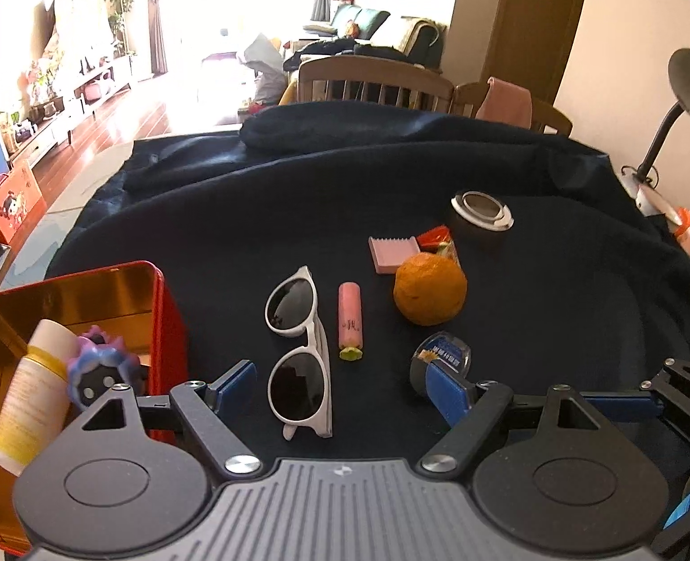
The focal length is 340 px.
Find the depth of the red tin at (x=166, y=318). In centimeters, please. Leave out the unit.
17.6
Need to know how much deeper the dark cloth at (x=546, y=300) is than the purple toy at (x=96, y=368). In centimeters, please. Leave out the unit.
13.6
How far away from the viewer does point (x=225, y=85) sit in centimeters? Leave out the unit.
278.2
how far between the pink tube at (x=350, y=321) and point (x=481, y=315)
In centimeters, please. Leave out the unit.
11.3
Distance from camera to point (x=357, y=236): does it exceed 70 cm?
no
Checking: how far is the white sunglasses at (x=298, y=350) from my camera right now in centimeters? Leave out the unit.
20.6
Hey, which is nearer the camera, the pink tube at (x=350, y=321) or point (x=222, y=9)?
pink tube at (x=350, y=321)
